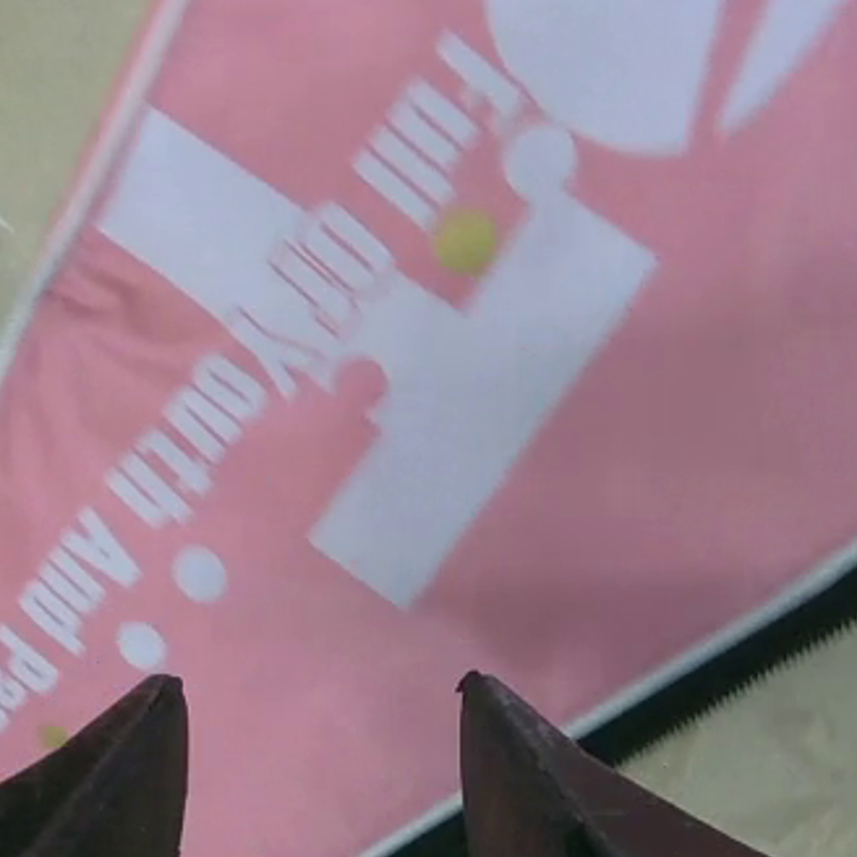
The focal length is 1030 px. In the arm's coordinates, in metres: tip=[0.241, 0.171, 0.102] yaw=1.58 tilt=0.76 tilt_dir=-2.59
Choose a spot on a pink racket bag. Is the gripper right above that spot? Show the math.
Pink racket bag: at (555, 312)
Going straight down, the gripper lands at: (465, 596)
Error right in the picture ~ 0.015 m
Error up in the picture ~ 0.055 m
Picture right, in the arm's axes = (cos(yaw), sin(yaw)) = (cos(1.58), sin(1.58)) = (-0.009, 1.000)
Picture up, in the arm's axes = (-sin(yaw), cos(yaw)) = (-1.000, -0.009)
Move = error right * picture right + error up * picture up = 0.015 * (-0.009, 1.000) + 0.055 * (-1.000, -0.009) = (-0.055, 0.015) m
Goal = tip + move = (0.241, 0.171) + (-0.055, 0.015) = (0.186, 0.186) m
Length of the move = sqrt((-0.055)**2 + 0.015**2) = 0.057 m
Lined up (within 0.02 m)? 0.057 >= 0.02, so no
